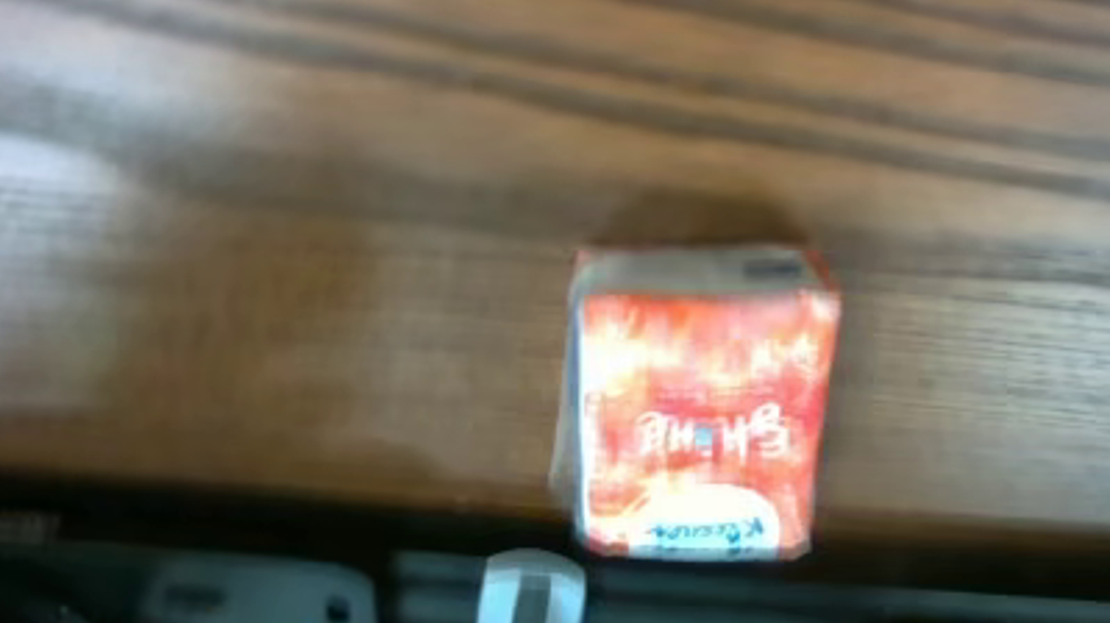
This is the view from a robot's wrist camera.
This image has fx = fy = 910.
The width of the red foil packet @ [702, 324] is 2.1 inches.
